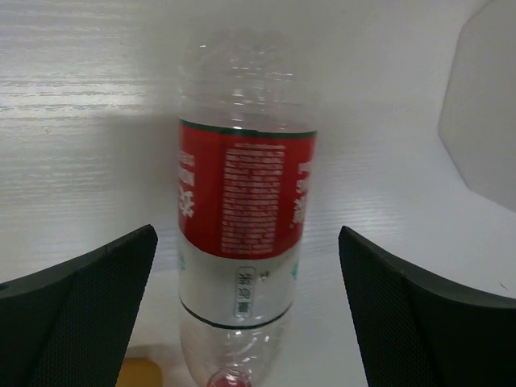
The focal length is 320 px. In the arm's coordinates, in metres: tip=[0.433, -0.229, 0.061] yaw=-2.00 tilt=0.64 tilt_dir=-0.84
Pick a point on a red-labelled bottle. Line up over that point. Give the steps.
Red-labelled bottle: at (246, 201)
Where the gripper would land: (245, 231)
Offset right in the image ~ -0.005 m
Offset up in the image ~ 0.023 m
Image right, in the arm's axes = (cos(yaw), sin(yaw)) = (cos(-2.00), sin(-2.00)) = (-0.416, -0.909)
Image up, in the arm's axes = (-sin(yaw), cos(yaw)) = (0.909, -0.416)
Move = offset right * image right + offset up * image up = -0.005 * (-0.416, -0.909) + 0.023 * (0.909, -0.416) = (0.023, -0.005) m
Target = tip + move = (0.433, -0.229) + (0.023, -0.005) = (0.456, -0.234) m
Distance to move = sqrt(0.023**2 + (-0.005)**2) = 0.024 m
Lined up already (within 0.02 m)? 0.024 >= 0.02, so no
